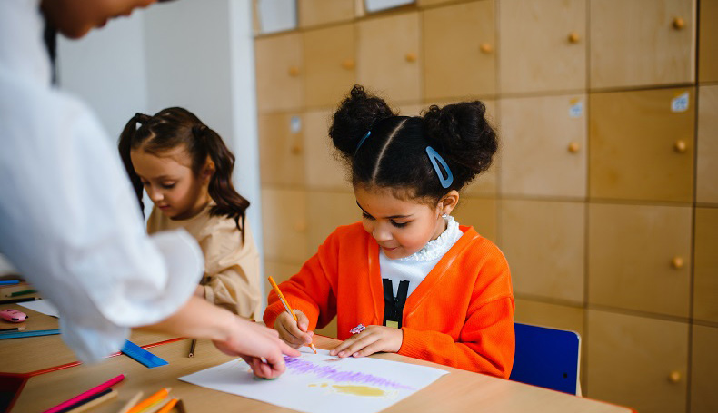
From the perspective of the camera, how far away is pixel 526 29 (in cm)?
246

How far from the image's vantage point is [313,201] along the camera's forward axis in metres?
3.26

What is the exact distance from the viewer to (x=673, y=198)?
2180 mm

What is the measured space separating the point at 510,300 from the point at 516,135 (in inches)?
54.0

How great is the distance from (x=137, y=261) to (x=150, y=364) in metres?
0.56

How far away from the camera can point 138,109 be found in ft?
12.4

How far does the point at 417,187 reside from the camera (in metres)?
1.32

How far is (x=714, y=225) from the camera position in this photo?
6.88ft

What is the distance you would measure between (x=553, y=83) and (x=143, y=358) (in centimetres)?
185

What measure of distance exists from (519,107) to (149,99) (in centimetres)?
230

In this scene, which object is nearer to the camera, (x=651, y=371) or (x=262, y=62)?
(x=651, y=371)

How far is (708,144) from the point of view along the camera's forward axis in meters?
2.09

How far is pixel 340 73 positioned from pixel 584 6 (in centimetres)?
119

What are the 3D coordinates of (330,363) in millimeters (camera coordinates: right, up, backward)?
(-49, -271, -1097)

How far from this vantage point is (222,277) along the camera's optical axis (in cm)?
170

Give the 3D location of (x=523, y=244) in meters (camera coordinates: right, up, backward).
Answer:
(0.66, -0.15, -2.55)

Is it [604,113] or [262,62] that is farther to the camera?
[262,62]

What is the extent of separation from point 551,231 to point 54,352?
1.83 meters

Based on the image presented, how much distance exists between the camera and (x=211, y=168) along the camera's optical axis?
190 cm

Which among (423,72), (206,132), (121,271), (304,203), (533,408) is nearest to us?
(121,271)

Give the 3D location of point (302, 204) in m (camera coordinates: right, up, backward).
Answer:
(-0.30, 0.01, -3.32)

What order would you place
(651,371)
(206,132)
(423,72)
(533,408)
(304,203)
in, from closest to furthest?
1. (533,408)
2. (206,132)
3. (651,371)
4. (423,72)
5. (304,203)

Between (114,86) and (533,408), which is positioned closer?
(533,408)
